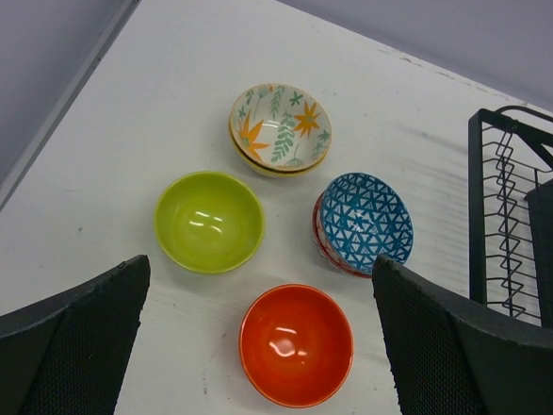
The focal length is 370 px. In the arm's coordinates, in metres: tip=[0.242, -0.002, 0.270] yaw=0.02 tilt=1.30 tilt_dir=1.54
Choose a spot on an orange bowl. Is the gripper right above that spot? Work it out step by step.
Orange bowl: pixel (295, 332)
Where the gripper would land: (213, 351)
Offset right in the image: about 0.080 m
Offset up in the image: about 0.018 m
Image right, in the arm's axes = (cos(yaw), sin(yaw)) = (cos(0.02), sin(0.02)) = (1.000, 0.020)
Image up, in the arm's axes = (-sin(yaw), cos(yaw)) = (-0.020, 1.000)
Move = offset right * image right + offset up * image up = 0.080 * (1.000, 0.020) + 0.018 * (-0.020, 1.000) = (0.080, 0.020) m
New position = tip + move = (0.242, -0.002) + (0.080, 0.020) = (0.322, 0.018) m
Distance to move = sqrt(0.080^2 + 0.020^2) = 0.082 m
Lined up (within 0.02 m)? 0.082 >= 0.02, so no
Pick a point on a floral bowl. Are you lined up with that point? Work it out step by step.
Floral bowl: pixel (281, 129)
Where the gripper would land: (213, 351)
Offset right in the image: about 0.063 m
Offset up in the image: about 0.270 m
Image right, in the arm's axes = (cos(yaw), sin(yaw)) = (cos(0.02), sin(0.02)) = (1.000, 0.020)
Image up, in the arm's axes = (-sin(yaw), cos(yaw)) = (-0.020, 1.000)
Move = offset right * image right + offset up * image up = 0.063 * (1.000, 0.020) + 0.270 * (-0.020, 1.000) = (0.058, 0.271) m
New position = tip + move = (0.242, -0.002) + (0.058, 0.271) = (0.300, 0.269) m
Distance to move = sqrt(0.058^2 + 0.271^2) = 0.277 m
Lined up (within 0.02 m)? 0.277 >= 0.02, so no
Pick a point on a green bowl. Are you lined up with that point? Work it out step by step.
Green bowl: pixel (209, 219)
Where the gripper would land: (213, 351)
Offset right in the image: about -0.016 m
Offset up in the image: about 0.134 m
Image right, in the arm's axes = (cos(yaw), sin(yaw)) = (cos(0.02), sin(0.02)) = (1.000, 0.020)
Image up, in the arm's axes = (-sin(yaw), cos(yaw)) = (-0.020, 1.000)
Move = offset right * image right + offset up * image up = -0.016 * (1.000, 0.020) + 0.134 * (-0.020, 1.000) = (-0.019, 0.134) m
New position = tip + move = (0.242, -0.002) + (-0.019, 0.134) = (0.223, 0.132) m
Distance to move = sqrt((-0.019)^2 + 0.134^2) = 0.135 m
Lined up (within 0.02 m)? 0.135 >= 0.02, so no
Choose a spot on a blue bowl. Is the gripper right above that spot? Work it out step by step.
Blue bowl: pixel (366, 222)
Where the gripper would land: (213, 351)
Offset right in the image: about 0.171 m
Offset up in the image: about 0.150 m
Image right, in the arm's axes = (cos(yaw), sin(yaw)) = (cos(0.02), sin(0.02)) = (1.000, 0.020)
Image up, in the arm's axes = (-sin(yaw), cos(yaw)) = (-0.020, 1.000)
Move = offset right * image right + offset up * image up = 0.171 * (1.000, 0.020) + 0.150 * (-0.020, 1.000) = (0.168, 0.153) m
New position = tip + move = (0.242, -0.002) + (0.168, 0.153) = (0.410, 0.151) m
Distance to move = sqrt(0.168^2 + 0.153^2) = 0.227 m
Lined up (within 0.02 m)? 0.227 >= 0.02, so no
